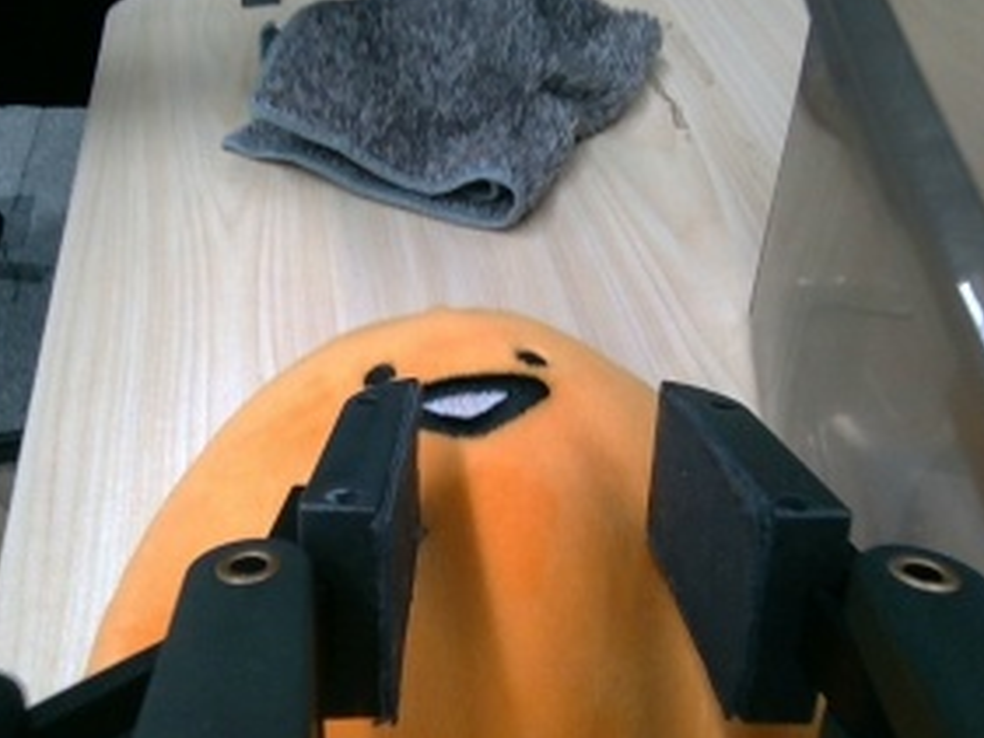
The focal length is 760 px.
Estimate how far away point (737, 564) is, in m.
0.07
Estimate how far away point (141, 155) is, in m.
0.34
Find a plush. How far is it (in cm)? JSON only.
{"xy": [558, 697], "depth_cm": 7.7}
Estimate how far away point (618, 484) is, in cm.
9.6
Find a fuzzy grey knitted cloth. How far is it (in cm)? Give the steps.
Position in the image: (439, 85)
Endpoints: (290, 25), (599, 128)
Size in the image = sqrt((599 - 290)^2 + (128 - 25)^2) = 326 px
Physical size: about 13.2 cm
Distance from the camera = focal length * physical size / size in the image = 760 * 13.2 / 326 = 30.8 cm
